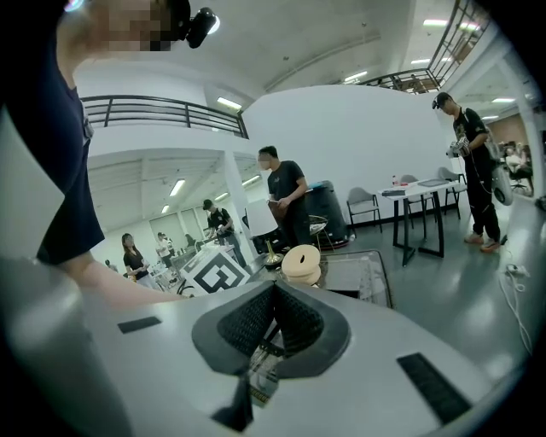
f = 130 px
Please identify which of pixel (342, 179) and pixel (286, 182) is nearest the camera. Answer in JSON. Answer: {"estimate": "pixel (286, 182)"}
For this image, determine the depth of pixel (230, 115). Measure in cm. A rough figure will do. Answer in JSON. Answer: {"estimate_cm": 285}
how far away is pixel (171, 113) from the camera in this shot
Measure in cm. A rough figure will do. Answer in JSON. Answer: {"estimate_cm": 168}
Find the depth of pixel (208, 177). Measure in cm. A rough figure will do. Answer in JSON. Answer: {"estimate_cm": 377}
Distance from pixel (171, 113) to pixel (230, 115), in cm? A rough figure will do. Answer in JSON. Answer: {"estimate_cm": 160}
